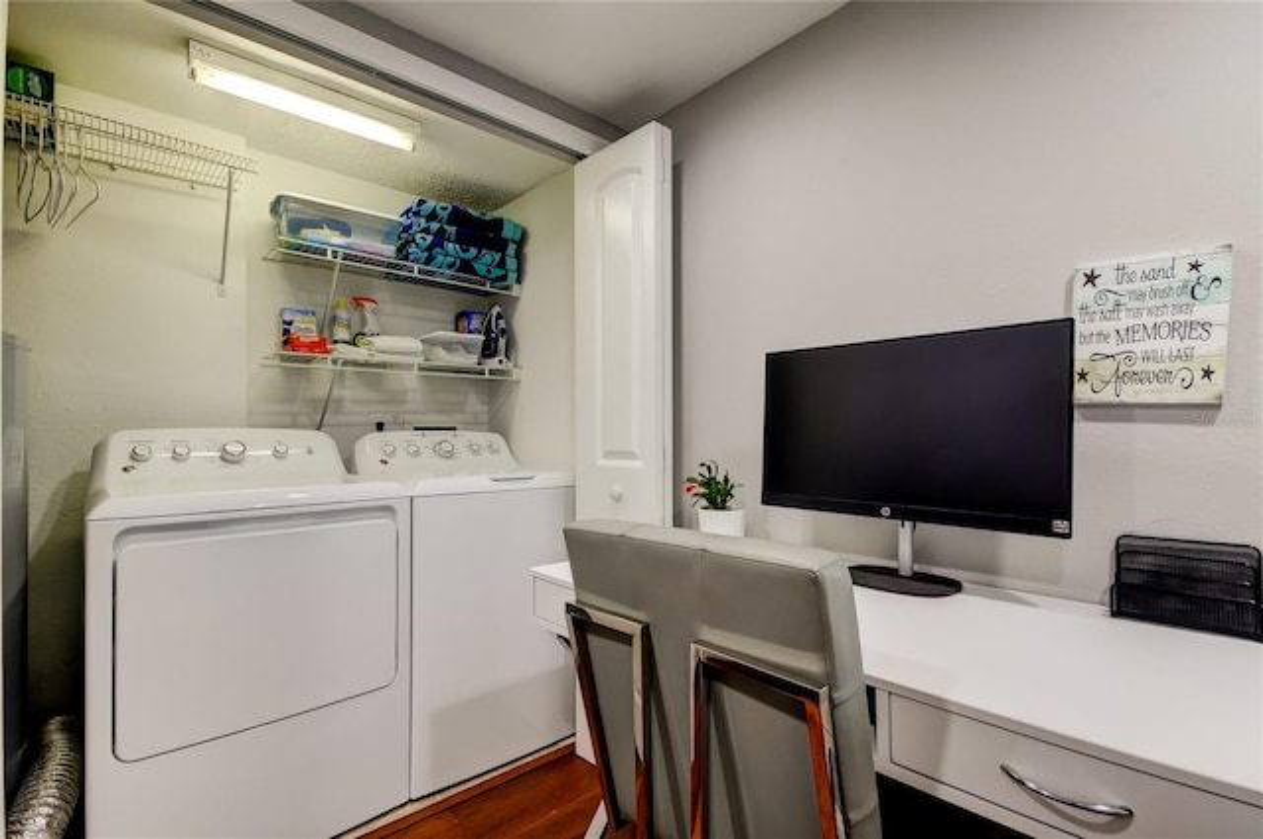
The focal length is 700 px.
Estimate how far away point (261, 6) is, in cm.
142.1
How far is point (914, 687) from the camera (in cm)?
94.7
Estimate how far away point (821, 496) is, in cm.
144.0
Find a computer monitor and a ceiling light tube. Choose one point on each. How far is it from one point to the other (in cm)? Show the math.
Computer monitor: pixel (928, 437), depth ≈ 130.5 cm
Ceiling light tube: pixel (291, 97), depth ≈ 169.6 cm
Gap in the image plane ≈ 159.7 cm
Depth gap = 169.6 − 130.5 = 39.1 cm
Straight-line distance = √(gap in the image plane² + depth gap²) = √(159.7² + 39.1²) = 164.4 cm
